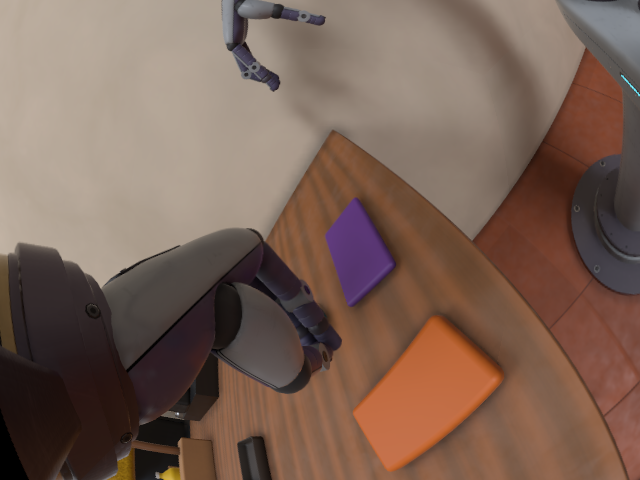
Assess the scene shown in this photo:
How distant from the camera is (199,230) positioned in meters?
0.642

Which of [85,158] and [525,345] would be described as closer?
[525,345]

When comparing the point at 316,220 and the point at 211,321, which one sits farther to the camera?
the point at 316,220

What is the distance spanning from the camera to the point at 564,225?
24.32 inches

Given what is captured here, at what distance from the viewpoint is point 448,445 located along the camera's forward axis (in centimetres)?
14.1

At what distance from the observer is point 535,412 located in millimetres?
97

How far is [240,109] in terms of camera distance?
0.484 meters

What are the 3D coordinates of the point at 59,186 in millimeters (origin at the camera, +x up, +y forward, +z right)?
(158, 409, -771)

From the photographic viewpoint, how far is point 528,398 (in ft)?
0.353

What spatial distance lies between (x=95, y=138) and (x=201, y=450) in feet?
3.587

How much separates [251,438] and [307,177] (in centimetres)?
63.0

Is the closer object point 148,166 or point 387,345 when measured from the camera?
point 387,345

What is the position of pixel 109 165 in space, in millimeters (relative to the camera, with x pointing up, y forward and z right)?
(195, 449, -552)

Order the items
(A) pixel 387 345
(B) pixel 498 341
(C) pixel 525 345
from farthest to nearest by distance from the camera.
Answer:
1. (A) pixel 387 345
2. (B) pixel 498 341
3. (C) pixel 525 345

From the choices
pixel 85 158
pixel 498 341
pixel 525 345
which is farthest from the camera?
pixel 85 158

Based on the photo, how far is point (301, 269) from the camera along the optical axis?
47.3cm

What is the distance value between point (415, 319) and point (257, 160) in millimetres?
509

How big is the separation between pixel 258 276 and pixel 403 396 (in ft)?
0.559

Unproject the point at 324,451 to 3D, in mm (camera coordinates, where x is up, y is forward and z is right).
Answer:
(-298, 252, 6)

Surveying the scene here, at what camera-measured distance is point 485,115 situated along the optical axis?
0.621 meters

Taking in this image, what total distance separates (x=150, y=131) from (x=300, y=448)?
721 mm

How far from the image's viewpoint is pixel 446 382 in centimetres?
15.5

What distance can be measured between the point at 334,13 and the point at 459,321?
0.629m
